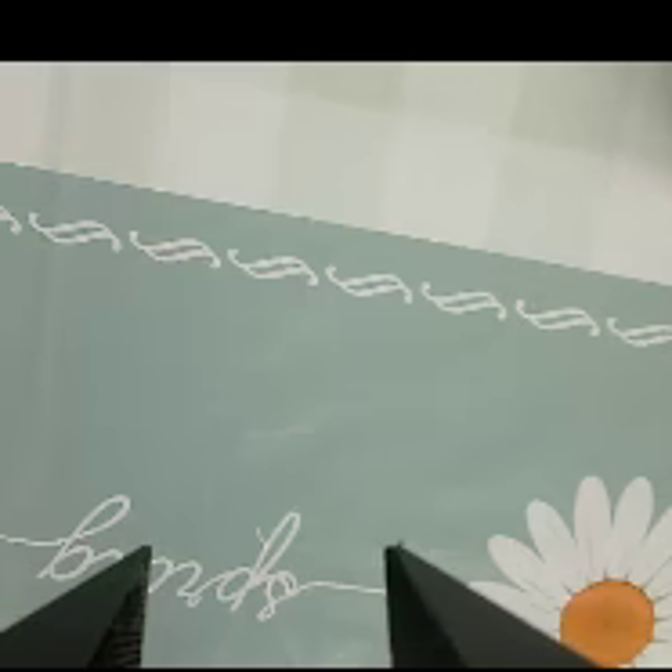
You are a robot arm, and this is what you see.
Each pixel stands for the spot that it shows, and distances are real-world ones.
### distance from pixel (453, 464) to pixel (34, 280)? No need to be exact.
0.17 m.

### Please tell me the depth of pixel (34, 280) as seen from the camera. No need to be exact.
0.29 m.

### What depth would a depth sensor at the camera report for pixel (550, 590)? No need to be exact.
0.33 m.

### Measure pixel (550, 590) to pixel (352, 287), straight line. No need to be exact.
0.14 m.

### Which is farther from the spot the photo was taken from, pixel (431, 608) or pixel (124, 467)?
Pixel (124, 467).

